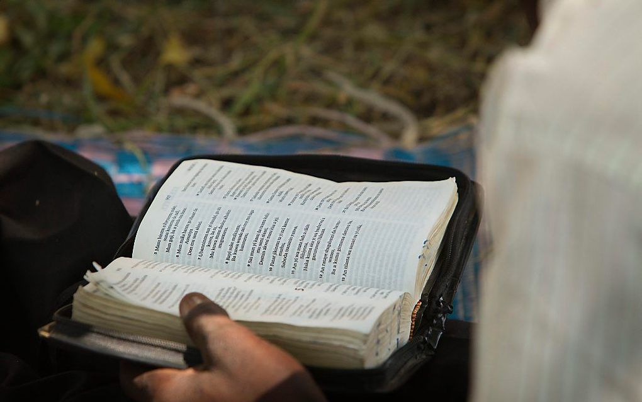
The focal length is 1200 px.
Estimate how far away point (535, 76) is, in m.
0.473
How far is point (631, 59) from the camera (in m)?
0.470
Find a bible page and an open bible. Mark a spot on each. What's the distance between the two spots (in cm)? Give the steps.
Bible page: pixel (292, 223), depth ≈ 69.5 cm
Open bible: pixel (277, 258), depth ≈ 68.1 cm
Gap across the image ≈ 2.1 cm
Depth gap = 69.5 − 68.1 = 1.4 cm
Total distance = √(gap across the image² + depth gap²) = √(2.1² + 1.4²) = 2.5 cm
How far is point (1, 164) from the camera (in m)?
0.744
